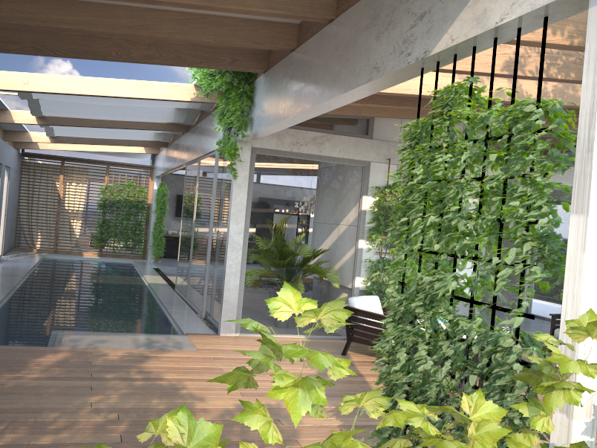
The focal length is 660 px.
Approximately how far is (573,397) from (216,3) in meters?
4.39

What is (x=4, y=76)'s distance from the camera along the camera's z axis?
370 inches

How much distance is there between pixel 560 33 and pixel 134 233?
1830 cm

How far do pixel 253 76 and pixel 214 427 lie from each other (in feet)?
23.5

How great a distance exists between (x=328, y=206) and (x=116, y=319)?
375 cm

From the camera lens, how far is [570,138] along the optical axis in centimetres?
293

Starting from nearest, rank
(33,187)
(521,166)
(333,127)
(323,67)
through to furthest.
(521,166)
(323,67)
(333,127)
(33,187)

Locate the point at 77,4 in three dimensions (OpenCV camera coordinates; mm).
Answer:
(-2038, -2021, 6087)

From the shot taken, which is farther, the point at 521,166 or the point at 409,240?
the point at 409,240

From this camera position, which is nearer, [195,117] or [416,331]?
[416,331]

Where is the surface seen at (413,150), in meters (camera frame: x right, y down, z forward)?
(0.71, -0.45, 4.06)

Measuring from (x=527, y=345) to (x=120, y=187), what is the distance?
19864mm

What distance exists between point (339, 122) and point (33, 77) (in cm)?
447

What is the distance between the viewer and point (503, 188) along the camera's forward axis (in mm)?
3256

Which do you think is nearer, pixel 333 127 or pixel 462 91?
pixel 462 91

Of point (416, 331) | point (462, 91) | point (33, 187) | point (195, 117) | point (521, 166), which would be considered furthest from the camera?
point (33, 187)

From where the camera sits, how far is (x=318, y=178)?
31.3ft

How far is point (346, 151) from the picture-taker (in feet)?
31.5

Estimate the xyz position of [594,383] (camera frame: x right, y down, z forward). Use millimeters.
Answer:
(1179, 636, 2618)

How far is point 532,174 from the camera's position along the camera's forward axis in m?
2.99

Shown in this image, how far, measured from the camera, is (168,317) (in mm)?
10824

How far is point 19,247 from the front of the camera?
22609 mm

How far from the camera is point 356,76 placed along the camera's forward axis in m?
5.01
